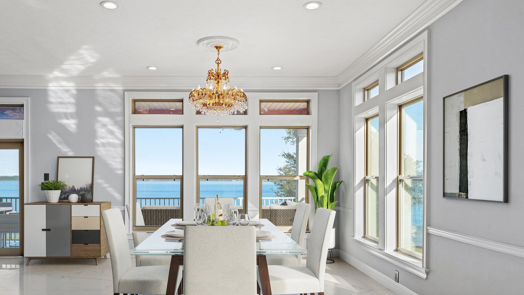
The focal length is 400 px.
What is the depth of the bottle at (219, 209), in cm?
388.5
